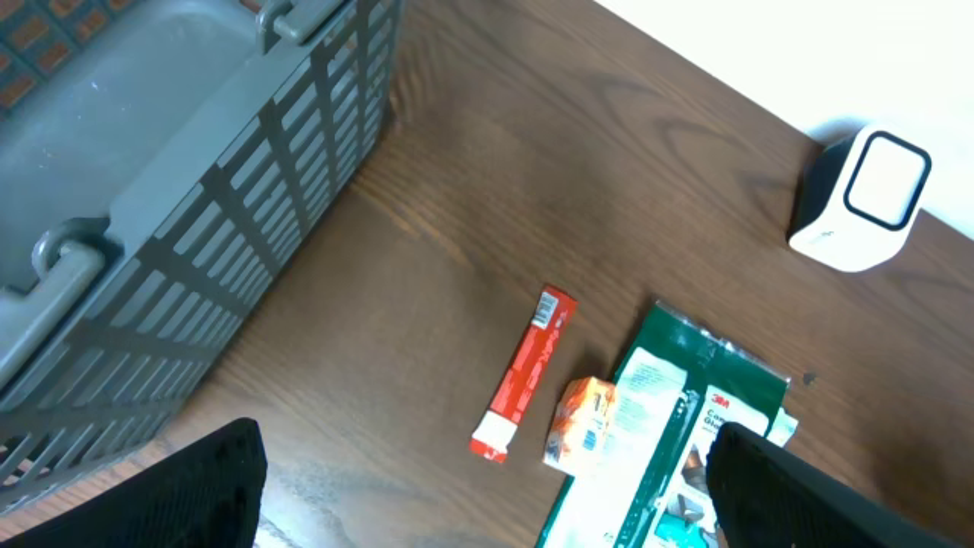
[request] Straight-line distance, gripper fingertips to the grey basket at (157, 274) (centimeters)?
[reply] 18.6
